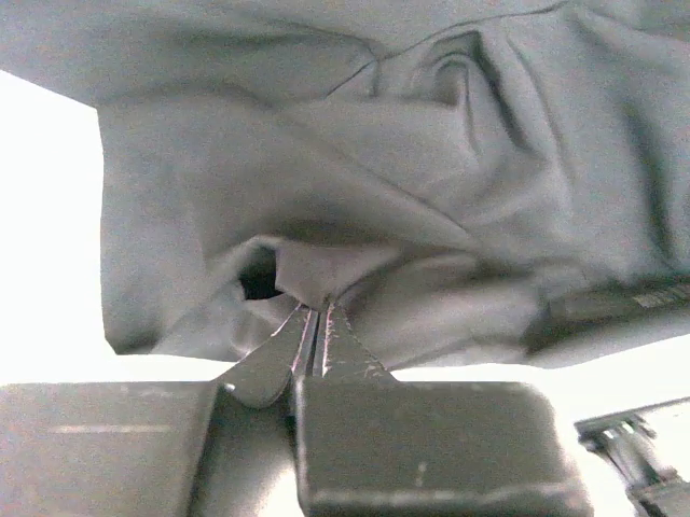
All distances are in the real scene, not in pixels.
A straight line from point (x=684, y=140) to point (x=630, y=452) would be 36 centimeters long.
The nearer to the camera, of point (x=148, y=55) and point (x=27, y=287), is point (x=148, y=55).
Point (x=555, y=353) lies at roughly 27 centimeters from the camera.
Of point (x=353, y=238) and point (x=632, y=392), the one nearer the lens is point (x=353, y=238).
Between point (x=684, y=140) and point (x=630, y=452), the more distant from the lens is point (x=630, y=452).
